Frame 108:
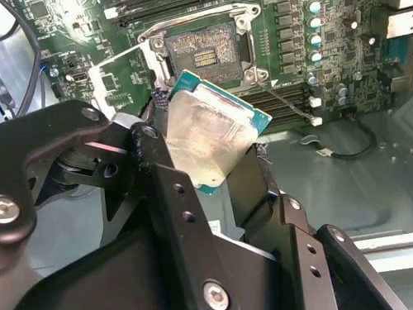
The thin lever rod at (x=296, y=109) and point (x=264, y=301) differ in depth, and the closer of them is point (x=264, y=301).
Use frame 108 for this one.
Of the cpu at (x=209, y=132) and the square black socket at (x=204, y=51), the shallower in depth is the cpu.
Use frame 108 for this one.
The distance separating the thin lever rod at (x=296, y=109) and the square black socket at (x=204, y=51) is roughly ten centimetres.
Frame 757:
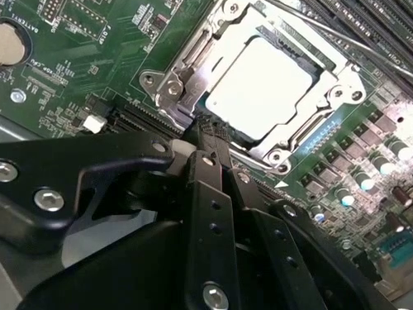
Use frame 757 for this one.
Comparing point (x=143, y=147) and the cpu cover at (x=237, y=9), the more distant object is the cpu cover at (x=237, y=9).
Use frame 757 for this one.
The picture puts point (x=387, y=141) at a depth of nineteen centimetres.
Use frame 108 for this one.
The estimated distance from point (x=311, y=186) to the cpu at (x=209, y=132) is fifteen centimetres.
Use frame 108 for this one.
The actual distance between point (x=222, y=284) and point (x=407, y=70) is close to twenty-eight centimetres.
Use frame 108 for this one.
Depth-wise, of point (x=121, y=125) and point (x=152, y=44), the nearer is point (x=121, y=125).
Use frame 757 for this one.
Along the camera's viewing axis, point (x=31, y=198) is seven centimetres out.
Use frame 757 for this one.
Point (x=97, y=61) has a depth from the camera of sixteen centimetres.
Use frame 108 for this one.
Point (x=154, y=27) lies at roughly twenty-seven centimetres from the camera.
